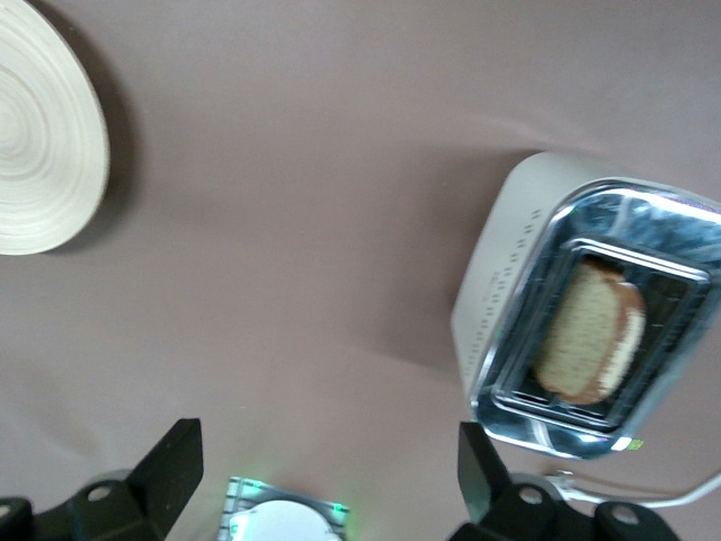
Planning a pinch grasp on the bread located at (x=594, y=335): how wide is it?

About 6.7 cm across.

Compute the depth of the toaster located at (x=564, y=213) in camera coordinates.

Its depth is about 31.7 cm.

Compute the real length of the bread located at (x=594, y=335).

Estimated 10.6 cm.

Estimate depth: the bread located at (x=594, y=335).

The depth is 32.2 cm.

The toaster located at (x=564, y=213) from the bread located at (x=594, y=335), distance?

My estimate is 9.3 cm.

